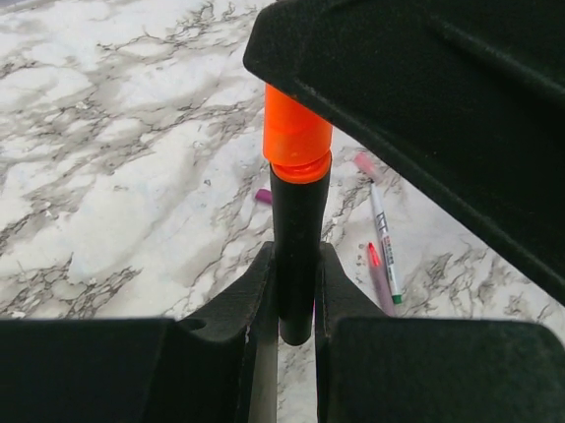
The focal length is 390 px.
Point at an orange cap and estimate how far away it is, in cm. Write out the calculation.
Location: (296, 138)
Edges: (264, 133), (331, 136)
Apparent size = sqrt((331 - 264)^2 + (136 - 133)^2) = 67 px
Actual size: about 1.6 cm
Depth = focal length * actual size / apparent size = 390 * 1.6 / 67 = 9.3 cm
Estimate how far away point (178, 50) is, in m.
0.445
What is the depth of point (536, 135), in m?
0.060
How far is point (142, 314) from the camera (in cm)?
32.1
